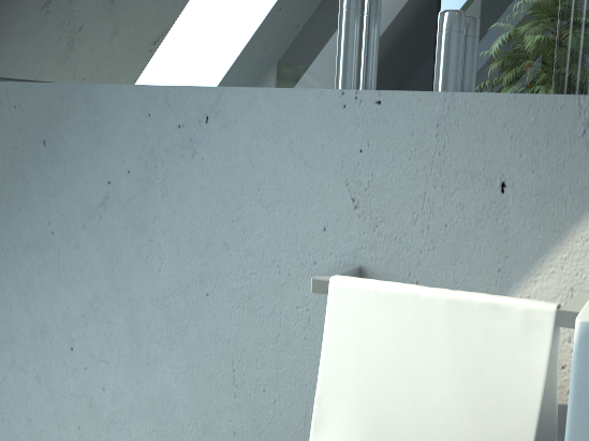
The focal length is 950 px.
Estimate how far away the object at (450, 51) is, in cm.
189.9
